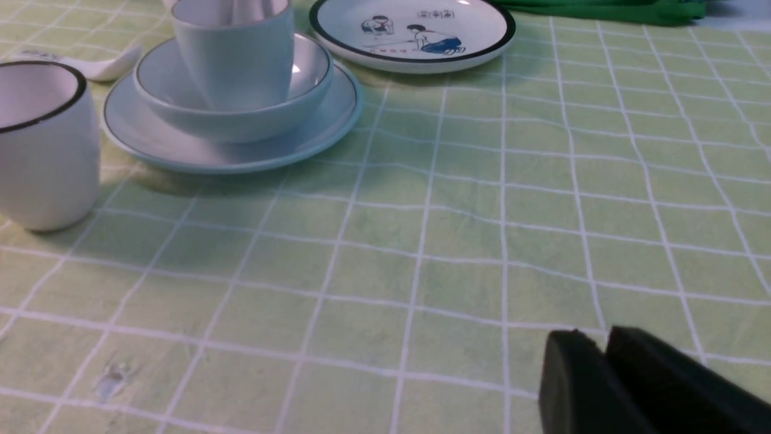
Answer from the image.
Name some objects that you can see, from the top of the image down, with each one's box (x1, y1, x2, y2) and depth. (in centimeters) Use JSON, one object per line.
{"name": "white mug", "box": [171, 0, 294, 111], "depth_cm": 32.5}
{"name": "green cloth", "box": [0, 0, 771, 434], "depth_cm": 30.2}
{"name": "light blue bowl", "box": [133, 34, 334, 143], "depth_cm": 37.1}
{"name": "white spoon", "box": [12, 45, 142, 81], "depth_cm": 42.5}
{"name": "white mug", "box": [0, 61, 101, 231], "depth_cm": 26.7}
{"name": "light blue plate", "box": [102, 63, 363, 174], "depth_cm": 38.0}

